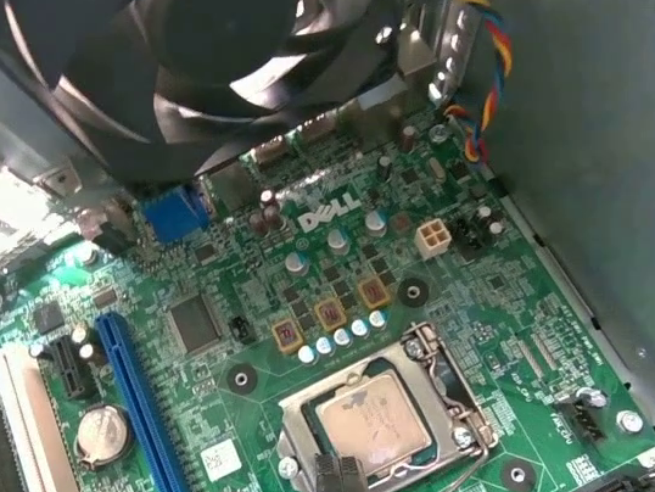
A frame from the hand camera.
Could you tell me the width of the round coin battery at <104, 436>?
The width of the round coin battery at <104, 436> is 2.2 cm.

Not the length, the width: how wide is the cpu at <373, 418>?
The cpu at <373, 418> has a width of 3.2 cm.

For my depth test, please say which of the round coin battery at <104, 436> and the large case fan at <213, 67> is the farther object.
For the round coin battery at <104, 436> versus the large case fan at <213, 67>, the deeper object is the round coin battery.

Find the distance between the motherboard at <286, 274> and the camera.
Looking through the camera, the motherboard at <286, 274> is about 19.7 cm away.

